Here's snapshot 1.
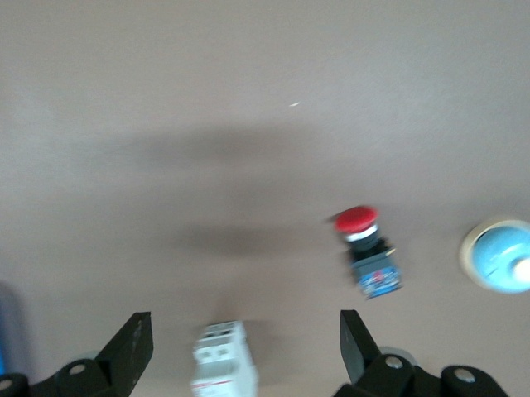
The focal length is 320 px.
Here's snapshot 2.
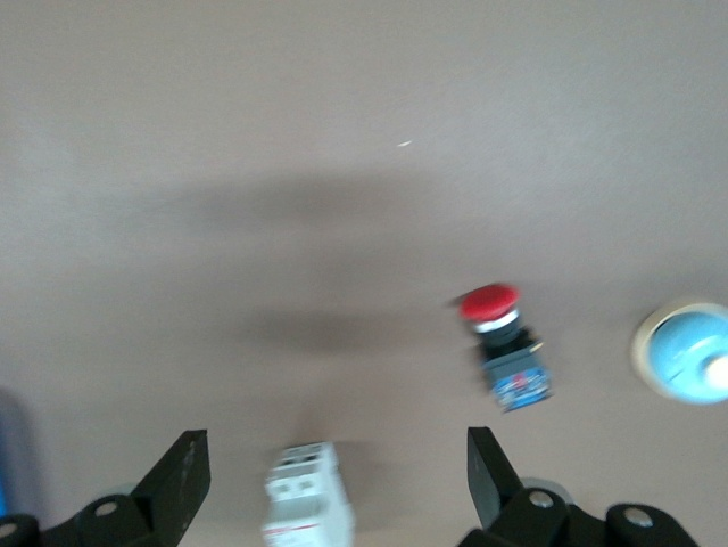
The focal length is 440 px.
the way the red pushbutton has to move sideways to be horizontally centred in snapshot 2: left.
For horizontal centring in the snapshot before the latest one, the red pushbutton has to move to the left.
